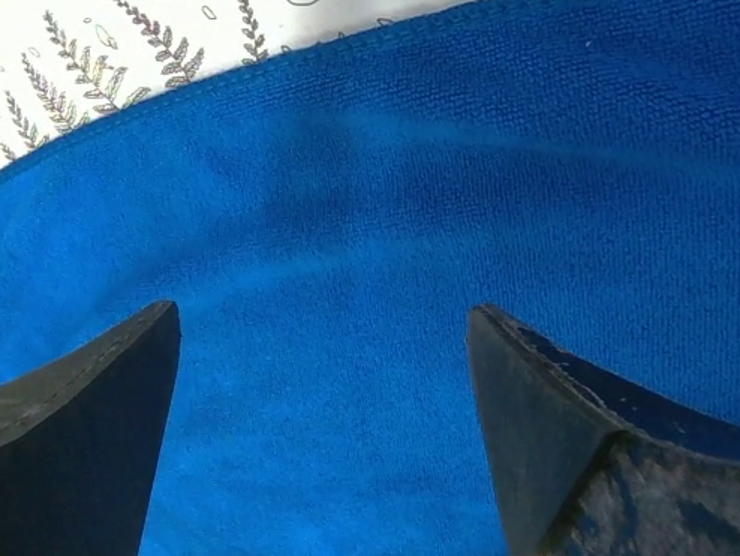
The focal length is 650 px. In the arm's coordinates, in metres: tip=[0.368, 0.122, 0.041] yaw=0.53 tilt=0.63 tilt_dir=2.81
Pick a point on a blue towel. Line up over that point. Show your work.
Blue towel: at (629, 152)
Spot straight below the gripper: (381, 246)
Gap right in the image ≈ 0.058 m
Gap up in the image ≈ 0.036 m
Image right, in the arm's axes = (cos(yaw), sin(yaw)) = (cos(0.53), sin(0.53)) = (0.863, 0.506)
Image up, in the arm's axes = (-sin(yaw), cos(yaw)) = (-0.506, 0.863)
Move = gap right * image right + gap up * image up = 0.058 * (0.863, 0.506) + 0.036 * (-0.506, 0.863) = (0.032, 0.060) m
New position = tip + move = (0.368, 0.122) + (0.032, 0.060) = (0.400, 0.182) m
Distance to move = sqrt(0.032^2 + 0.060^2) = 0.068 m
Already lined up (within 0.02 m)? 0.068 >= 0.02, so no
